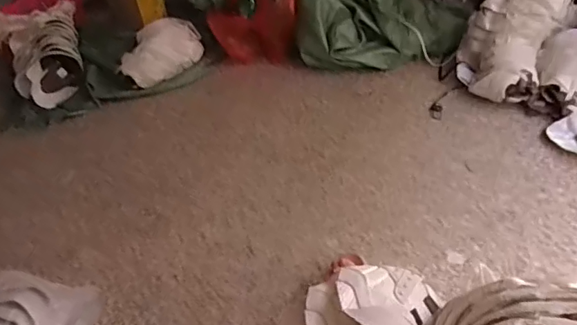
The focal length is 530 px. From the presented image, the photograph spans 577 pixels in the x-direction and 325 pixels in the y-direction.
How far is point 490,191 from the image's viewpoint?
1.183m

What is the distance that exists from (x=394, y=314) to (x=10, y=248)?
990 millimetres

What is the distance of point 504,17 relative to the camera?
1.412 meters

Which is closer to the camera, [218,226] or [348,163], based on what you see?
[218,226]

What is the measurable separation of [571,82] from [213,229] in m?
0.942

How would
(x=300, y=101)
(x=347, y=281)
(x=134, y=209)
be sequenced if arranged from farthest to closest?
(x=300, y=101) → (x=134, y=209) → (x=347, y=281)

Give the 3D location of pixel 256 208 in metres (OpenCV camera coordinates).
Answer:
(-0.071, 0.103, 1.207)

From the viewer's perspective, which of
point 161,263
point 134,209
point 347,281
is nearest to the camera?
point 347,281

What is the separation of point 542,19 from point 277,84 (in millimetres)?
767

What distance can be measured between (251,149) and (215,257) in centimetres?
35.8

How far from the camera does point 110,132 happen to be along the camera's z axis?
1474mm

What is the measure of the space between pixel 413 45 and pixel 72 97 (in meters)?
1.038

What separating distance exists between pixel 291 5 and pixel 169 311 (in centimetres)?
101.5

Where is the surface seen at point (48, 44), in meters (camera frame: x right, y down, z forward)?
(-0.734, -0.361, 1.660)

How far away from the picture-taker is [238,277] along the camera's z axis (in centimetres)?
107.6

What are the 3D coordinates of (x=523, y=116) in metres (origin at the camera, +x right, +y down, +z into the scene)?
(0.619, -0.121, 1.382)

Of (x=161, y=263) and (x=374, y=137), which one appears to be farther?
(x=374, y=137)

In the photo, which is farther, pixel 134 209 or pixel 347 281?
pixel 134 209

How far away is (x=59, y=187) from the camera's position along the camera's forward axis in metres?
1.287

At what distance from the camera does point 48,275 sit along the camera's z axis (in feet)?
3.662

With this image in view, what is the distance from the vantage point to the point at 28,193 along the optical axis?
1262 mm

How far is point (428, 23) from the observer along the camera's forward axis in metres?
1.678

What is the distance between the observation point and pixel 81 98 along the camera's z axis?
1.588 metres
